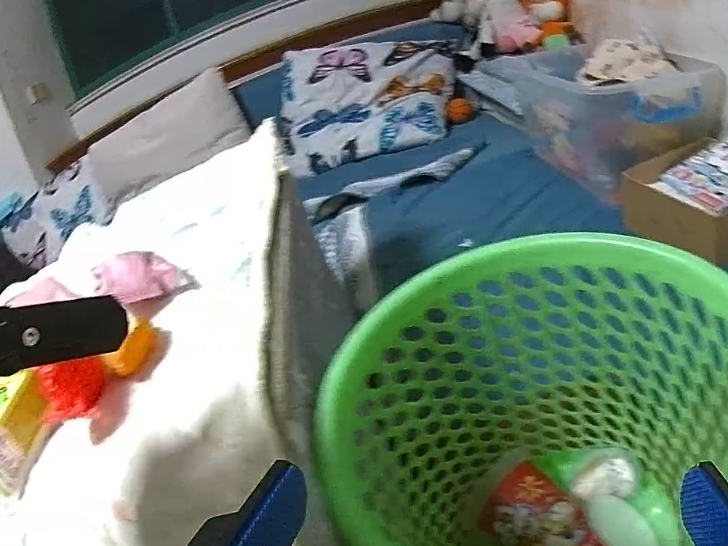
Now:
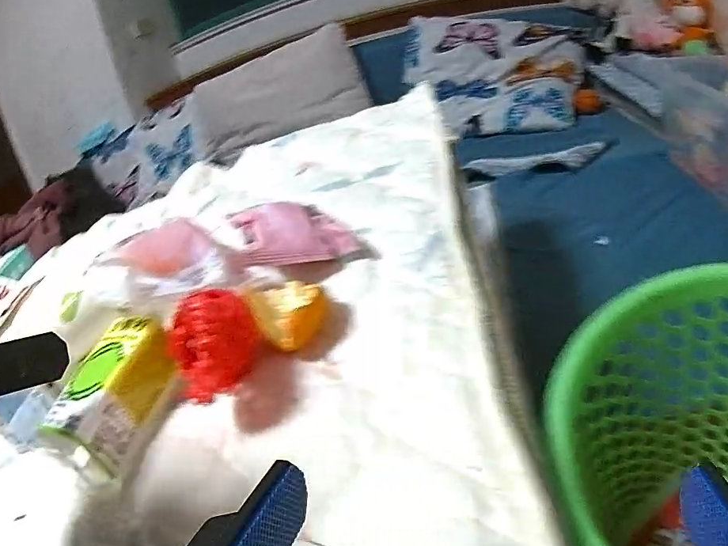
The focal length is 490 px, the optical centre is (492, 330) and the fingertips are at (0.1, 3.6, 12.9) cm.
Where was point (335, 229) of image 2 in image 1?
[165, 268]
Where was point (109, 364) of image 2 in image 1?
out of view
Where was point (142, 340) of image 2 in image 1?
[21, 383]
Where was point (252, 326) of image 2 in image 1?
[95, 358]
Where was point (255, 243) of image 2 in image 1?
[100, 289]
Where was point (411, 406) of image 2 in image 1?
[200, 405]
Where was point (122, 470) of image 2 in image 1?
[16, 490]
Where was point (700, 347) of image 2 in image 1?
[502, 325]
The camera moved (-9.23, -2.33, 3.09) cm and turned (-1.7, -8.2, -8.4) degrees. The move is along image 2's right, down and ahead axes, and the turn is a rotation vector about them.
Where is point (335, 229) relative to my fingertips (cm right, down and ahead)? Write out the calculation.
In image 1: (165, 268)
Lens distortion: too large to triangulate
Depth ≈ 31.7 cm
Right of the camera ≈ -10.7 cm
Down from the camera ≈ -6.9 cm
From the fingertips = (right, down, depth) - fingertips = (-10.7, -6.9, 31.7) - (0.1, 3.6, 12.9) = (-10.8, -10.5, 18.8) cm
If I closed now, would that point be between the fingertips? no
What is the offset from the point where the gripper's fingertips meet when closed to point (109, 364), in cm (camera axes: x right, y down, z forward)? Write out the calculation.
In image 1: out of view, so can't triangulate
Depth ≈ 21.9 cm
Right of the camera ≈ -22.3 cm
Down from the camera ≈ 1.9 cm
From the fingertips = (right, down, depth) - fingertips = (-22.3, 1.9, 21.9) - (0.1, 3.6, 12.9) = (-22.4, -1.7, 9.0) cm
If I closed now, would that point be between the fingertips? no
